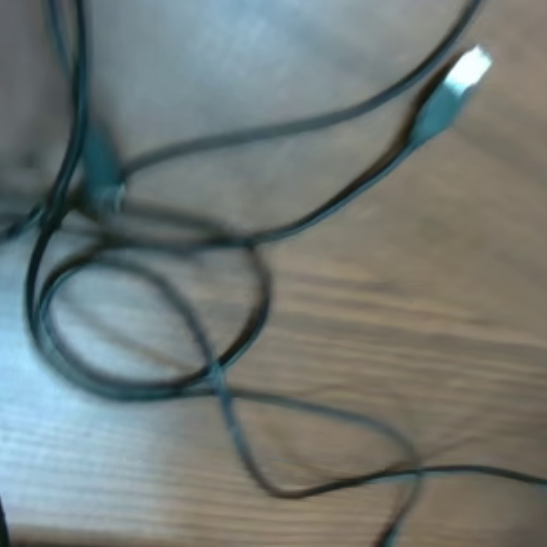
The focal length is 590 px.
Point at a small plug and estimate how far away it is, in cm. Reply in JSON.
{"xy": [439, 108], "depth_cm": 27.0}
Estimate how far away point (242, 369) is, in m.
0.306
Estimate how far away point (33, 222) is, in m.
0.240
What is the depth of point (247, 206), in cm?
26.5
